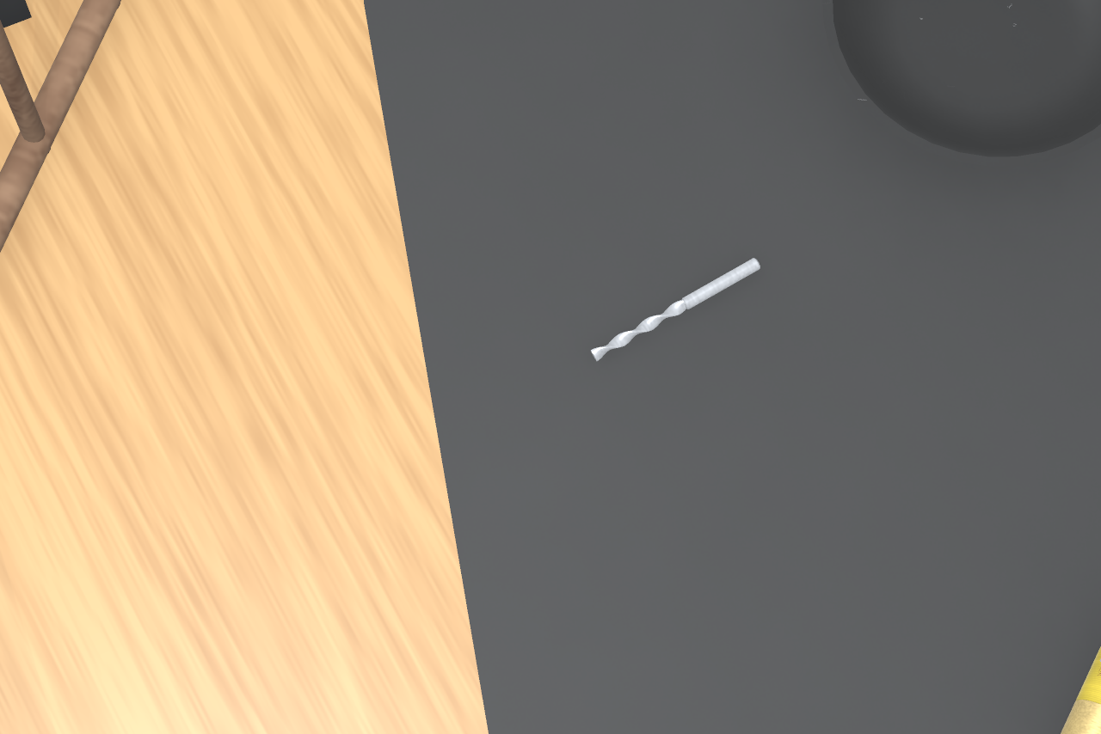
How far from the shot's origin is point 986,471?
84.4 centimetres

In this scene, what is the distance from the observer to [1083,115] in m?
0.87

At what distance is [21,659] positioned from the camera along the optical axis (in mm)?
825

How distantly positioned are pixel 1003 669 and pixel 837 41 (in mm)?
192

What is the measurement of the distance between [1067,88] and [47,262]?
1.014 ft

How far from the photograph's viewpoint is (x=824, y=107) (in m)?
0.88

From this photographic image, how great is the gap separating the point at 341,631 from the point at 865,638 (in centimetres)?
14.9

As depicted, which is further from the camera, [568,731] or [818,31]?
[818,31]

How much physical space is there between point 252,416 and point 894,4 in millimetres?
232

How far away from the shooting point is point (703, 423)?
84.8 centimetres

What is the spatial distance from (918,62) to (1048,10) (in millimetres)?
44

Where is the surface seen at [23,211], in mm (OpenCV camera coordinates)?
(-157, -46, 868)

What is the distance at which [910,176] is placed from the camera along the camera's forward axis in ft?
2.86

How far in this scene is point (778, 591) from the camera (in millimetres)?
832

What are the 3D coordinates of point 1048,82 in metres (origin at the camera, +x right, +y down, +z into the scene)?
(0.150, -0.086, 0.878)

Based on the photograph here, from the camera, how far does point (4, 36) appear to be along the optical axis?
2.622 feet

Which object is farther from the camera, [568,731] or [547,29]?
[547,29]

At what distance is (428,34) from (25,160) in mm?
127

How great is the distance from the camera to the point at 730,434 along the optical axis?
847 millimetres

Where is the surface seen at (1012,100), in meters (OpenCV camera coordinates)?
(0.139, -0.080, 0.877)
